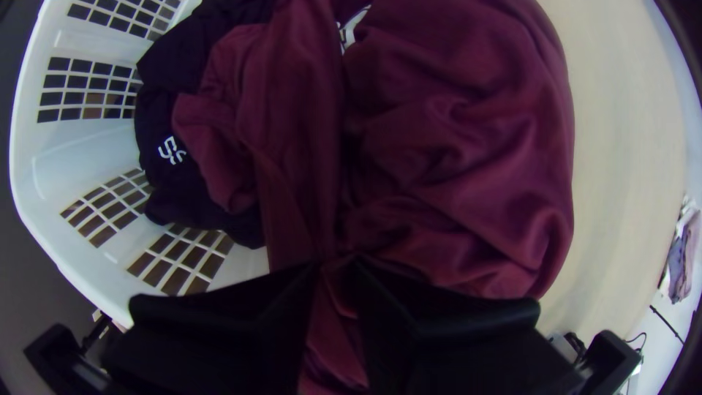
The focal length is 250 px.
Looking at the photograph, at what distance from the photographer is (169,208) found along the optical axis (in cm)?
22.6

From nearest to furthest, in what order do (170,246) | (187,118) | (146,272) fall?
(146,272) → (170,246) → (187,118)

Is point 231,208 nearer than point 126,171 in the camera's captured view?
Yes

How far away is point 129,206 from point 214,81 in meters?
0.18

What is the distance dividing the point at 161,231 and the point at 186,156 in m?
0.11

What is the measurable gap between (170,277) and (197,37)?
29.2cm

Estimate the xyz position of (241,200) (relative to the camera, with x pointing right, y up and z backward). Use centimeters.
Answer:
(-8.8, 0.2, -23.2)

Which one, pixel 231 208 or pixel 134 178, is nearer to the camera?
pixel 231 208

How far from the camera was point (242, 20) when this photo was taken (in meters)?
0.25

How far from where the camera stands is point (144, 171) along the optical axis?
0.937 ft

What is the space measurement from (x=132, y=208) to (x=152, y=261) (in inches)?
3.35

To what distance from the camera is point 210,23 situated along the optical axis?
241 mm

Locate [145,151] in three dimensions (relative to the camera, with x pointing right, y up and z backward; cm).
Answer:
(-26.9, 7.4, -28.4)

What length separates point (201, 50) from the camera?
0.25 m

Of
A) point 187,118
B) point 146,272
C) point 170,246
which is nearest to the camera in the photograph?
point 146,272

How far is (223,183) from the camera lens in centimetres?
22.6

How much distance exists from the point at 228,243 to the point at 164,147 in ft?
0.55

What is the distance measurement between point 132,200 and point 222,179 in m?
0.14

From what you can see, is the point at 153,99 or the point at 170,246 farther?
the point at 153,99

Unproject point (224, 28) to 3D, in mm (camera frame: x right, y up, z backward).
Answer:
(-140, 224, -246)

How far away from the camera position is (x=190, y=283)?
19.6 centimetres

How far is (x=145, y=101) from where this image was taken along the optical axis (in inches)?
10.72

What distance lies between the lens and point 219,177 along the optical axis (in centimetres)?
22.6
